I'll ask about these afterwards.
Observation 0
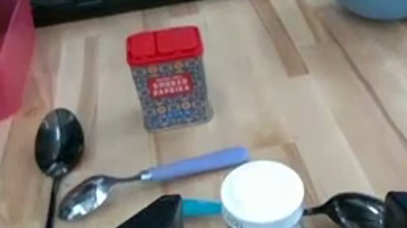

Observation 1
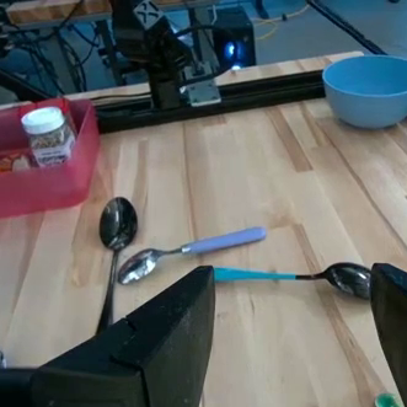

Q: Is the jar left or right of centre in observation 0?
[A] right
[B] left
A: A
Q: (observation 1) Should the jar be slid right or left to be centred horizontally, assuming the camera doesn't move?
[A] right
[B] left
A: A
